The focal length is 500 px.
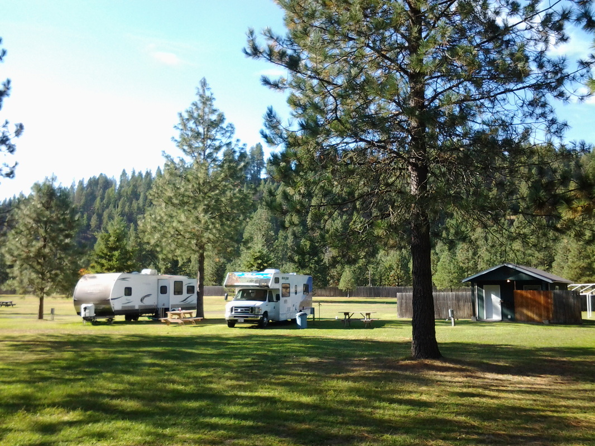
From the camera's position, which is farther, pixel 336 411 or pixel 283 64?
pixel 283 64

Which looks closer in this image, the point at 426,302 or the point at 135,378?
the point at 135,378

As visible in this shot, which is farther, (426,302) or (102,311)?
(102,311)

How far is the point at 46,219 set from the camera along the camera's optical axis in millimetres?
28906

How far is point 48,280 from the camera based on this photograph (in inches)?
1130

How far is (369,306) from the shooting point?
48.9 metres

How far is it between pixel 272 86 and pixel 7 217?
35.6 ft

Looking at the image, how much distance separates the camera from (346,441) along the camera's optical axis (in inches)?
228

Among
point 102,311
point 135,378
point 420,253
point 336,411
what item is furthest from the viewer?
point 102,311

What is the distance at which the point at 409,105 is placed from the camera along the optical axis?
33.1 feet

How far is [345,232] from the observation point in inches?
432

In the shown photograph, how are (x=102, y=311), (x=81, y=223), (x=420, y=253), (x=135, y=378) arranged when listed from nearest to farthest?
(x=135, y=378) < (x=420, y=253) < (x=102, y=311) < (x=81, y=223)

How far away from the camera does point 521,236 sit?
35.3 feet

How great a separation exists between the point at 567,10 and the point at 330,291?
70664 millimetres

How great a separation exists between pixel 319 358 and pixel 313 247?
293 cm

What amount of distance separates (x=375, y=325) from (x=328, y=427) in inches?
722

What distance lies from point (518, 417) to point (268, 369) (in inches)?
201

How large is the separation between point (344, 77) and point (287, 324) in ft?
55.9

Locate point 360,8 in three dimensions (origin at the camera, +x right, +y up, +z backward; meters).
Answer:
(1.25, 4.22, -9.76)

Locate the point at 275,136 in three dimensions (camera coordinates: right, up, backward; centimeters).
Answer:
(-47, 182, -1046)

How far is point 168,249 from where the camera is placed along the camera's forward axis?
2727cm

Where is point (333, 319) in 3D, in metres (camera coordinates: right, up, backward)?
(2.16, -5.78, -29.80)

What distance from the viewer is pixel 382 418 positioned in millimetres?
6715
